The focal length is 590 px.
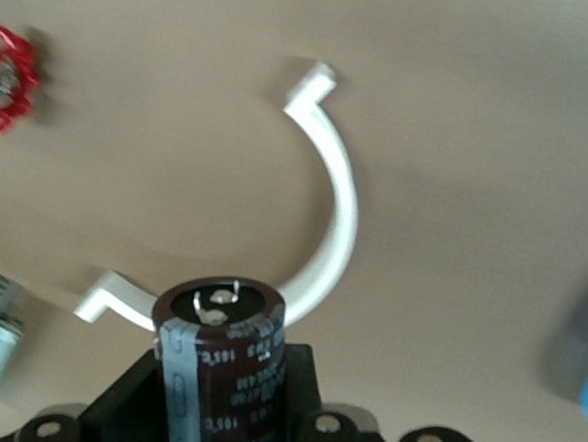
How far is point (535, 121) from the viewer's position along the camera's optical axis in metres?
0.311

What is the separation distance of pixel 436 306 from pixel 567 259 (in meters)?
0.079

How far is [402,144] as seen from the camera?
316 millimetres

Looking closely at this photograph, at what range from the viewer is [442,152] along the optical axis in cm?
31.9

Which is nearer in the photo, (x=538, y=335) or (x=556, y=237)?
(x=556, y=237)

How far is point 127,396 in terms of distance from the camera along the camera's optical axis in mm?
131

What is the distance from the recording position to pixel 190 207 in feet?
1.094

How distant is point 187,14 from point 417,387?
0.271 meters

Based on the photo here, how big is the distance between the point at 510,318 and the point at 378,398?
99 mm

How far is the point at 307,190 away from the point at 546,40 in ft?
0.466

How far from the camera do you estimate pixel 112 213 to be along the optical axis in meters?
0.336

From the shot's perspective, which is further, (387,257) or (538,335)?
(538,335)

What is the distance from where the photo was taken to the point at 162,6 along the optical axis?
0.925ft

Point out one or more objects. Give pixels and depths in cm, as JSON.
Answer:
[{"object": "dark capacitor", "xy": [220, 387], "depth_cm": 12.5}]

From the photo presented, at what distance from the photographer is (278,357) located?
0.436ft

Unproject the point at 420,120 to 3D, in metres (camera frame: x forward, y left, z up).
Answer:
(0.310, -0.066, 0.053)

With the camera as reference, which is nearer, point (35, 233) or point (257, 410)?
point (257, 410)

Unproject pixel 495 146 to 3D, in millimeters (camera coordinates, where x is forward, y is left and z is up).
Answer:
(317, -106, 40)
